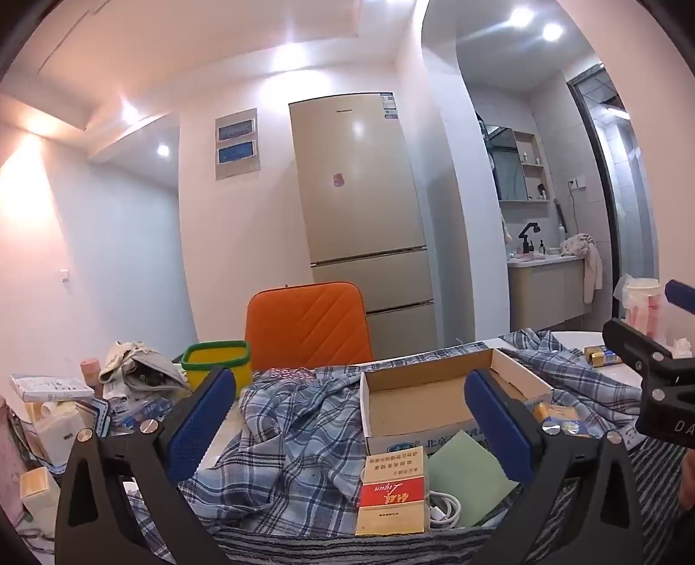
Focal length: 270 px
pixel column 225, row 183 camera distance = 1.6 m
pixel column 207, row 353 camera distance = 0.5 m
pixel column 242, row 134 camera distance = 1.6 m
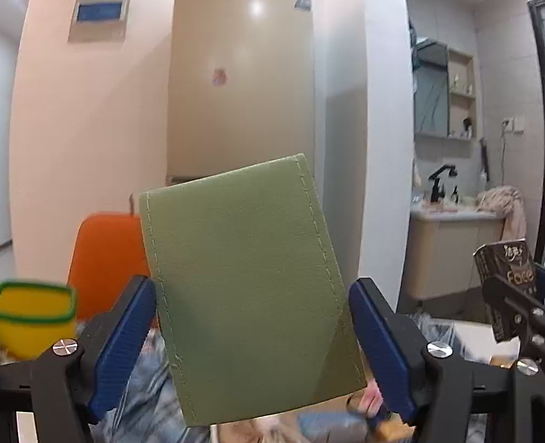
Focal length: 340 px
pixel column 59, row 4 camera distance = 1.2 m
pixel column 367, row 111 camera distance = 1.3 m
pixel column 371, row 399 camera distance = 0.3 m
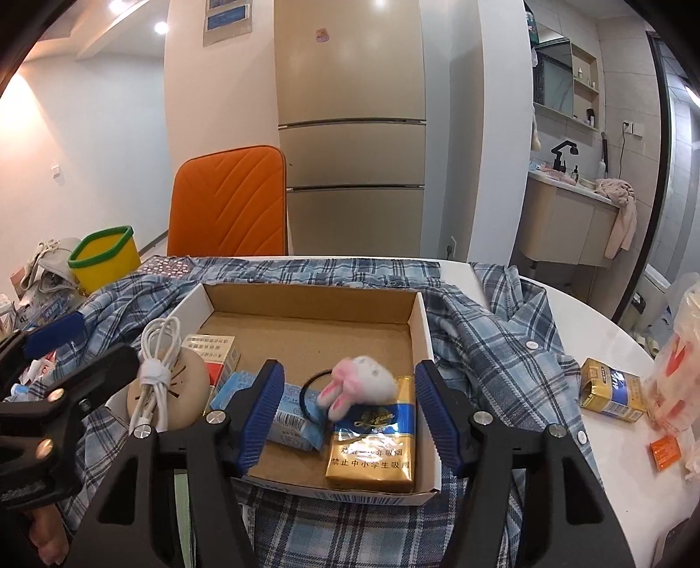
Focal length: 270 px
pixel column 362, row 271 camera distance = 0.4 m
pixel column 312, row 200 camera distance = 0.9 m
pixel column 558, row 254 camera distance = 1.1 m
